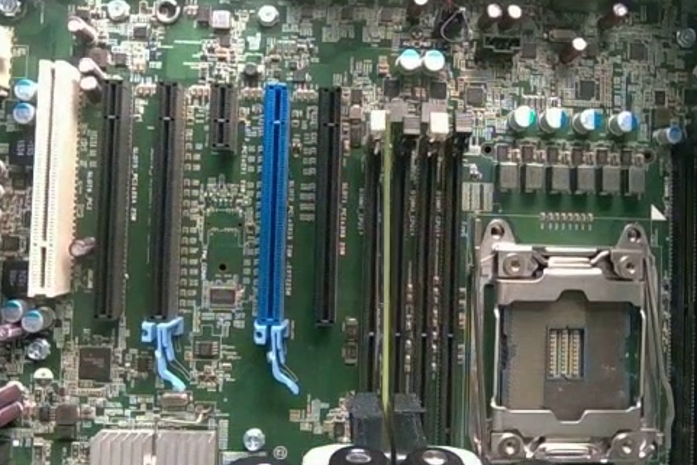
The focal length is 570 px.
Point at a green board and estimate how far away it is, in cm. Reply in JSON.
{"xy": [226, 5], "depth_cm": 22.7}
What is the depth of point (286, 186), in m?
0.22
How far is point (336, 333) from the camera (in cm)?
22.4
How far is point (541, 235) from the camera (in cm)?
22.9
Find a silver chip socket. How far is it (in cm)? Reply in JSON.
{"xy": [564, 344], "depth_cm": 22.6}
